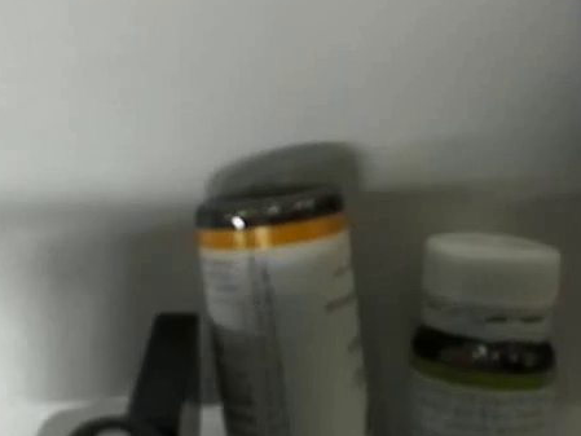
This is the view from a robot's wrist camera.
- At what distance from the camera does the lid at (491, 271) appear?
- 15.2 cm
- The lid at (491, 271): how long?
- 2.2 cm
- Edge to edge, how wide is the lid at (491, 271)?
- 1.2 cm
